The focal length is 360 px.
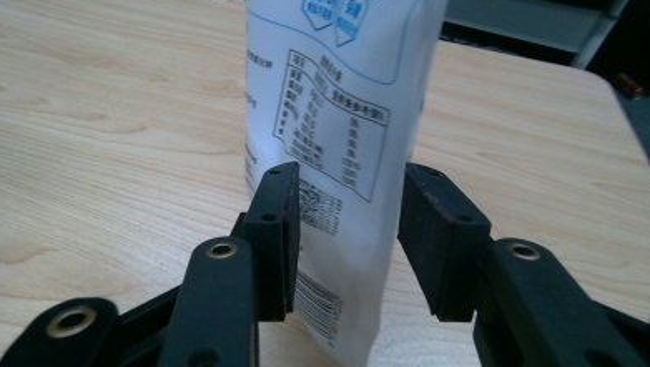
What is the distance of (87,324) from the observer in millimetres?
55

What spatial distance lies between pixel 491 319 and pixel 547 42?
1594 mm

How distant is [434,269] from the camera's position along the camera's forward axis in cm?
8.1

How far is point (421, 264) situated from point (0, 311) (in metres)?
0.176

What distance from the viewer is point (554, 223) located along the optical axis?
211 millimetres

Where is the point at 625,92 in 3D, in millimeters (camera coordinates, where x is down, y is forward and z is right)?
(-388, 1527, 1275)

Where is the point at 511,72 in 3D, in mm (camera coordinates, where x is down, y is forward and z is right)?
(-103, 334, 173)

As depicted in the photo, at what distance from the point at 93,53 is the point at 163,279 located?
237mm

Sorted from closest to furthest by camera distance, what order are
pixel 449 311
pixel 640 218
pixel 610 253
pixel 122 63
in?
pixel 449 311
pixel 610 253
pixel 640 218
pixel 122 63

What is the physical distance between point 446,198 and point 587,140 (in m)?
0.255

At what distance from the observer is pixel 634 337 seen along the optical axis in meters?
0.059

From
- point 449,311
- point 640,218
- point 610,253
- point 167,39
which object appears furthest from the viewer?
point 167,39

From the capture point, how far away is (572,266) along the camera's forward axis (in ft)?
0.626

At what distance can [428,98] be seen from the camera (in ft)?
0.954

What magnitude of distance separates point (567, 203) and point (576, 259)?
4.3 cm

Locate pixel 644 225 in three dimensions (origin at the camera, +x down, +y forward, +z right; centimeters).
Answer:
(2.5, 21.6, 19.0)

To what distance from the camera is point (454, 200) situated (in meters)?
0.082

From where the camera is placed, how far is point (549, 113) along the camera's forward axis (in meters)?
0.291

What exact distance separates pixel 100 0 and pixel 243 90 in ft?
0.756

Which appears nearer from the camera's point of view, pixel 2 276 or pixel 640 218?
pixel 2 276

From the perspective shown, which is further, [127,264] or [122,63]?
[122,63]

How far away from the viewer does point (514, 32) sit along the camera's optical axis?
1.354 meters

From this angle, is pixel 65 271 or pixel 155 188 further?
pixel 155 188
